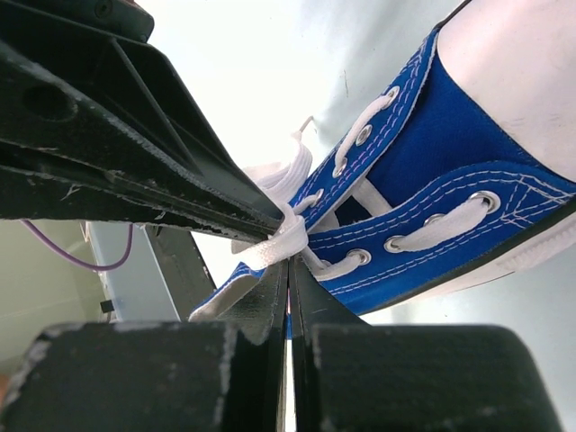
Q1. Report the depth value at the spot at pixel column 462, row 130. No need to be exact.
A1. 11 cm.

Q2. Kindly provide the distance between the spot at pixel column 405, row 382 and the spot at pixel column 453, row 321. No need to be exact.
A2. 16 cm.

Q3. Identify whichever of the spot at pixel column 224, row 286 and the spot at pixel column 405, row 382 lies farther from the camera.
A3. The spot at pixel column 224, row 286.

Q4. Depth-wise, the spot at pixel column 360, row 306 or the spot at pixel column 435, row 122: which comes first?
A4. The spot at pixel column 435, row 122.

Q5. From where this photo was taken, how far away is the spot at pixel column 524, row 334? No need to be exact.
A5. 15 cm.

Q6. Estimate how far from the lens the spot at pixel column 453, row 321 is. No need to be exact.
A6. 17 cm.

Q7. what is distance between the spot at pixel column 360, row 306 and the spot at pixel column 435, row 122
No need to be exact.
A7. 9 cm.

